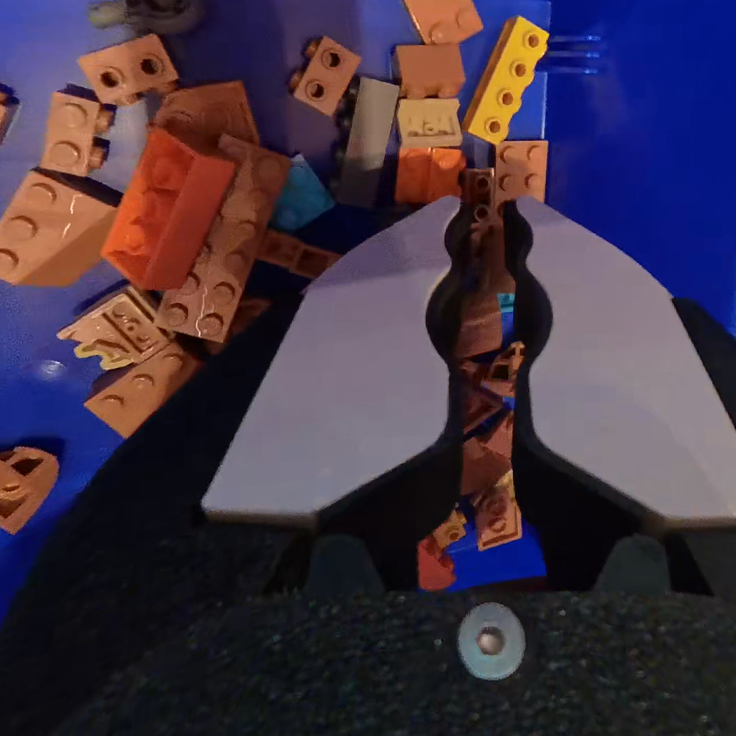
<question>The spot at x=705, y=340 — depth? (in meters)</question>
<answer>0.079 m.</answer>
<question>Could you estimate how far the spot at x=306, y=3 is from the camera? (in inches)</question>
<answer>4.9 in.</answer>
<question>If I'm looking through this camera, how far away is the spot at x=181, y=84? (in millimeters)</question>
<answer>132 mm.</answer>
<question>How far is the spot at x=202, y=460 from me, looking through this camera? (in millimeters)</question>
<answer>78 mm.</answer>
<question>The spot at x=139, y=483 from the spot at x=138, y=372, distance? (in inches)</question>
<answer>3.3 in.</answer>
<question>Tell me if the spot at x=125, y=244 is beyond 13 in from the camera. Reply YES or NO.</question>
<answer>NO.</answer>
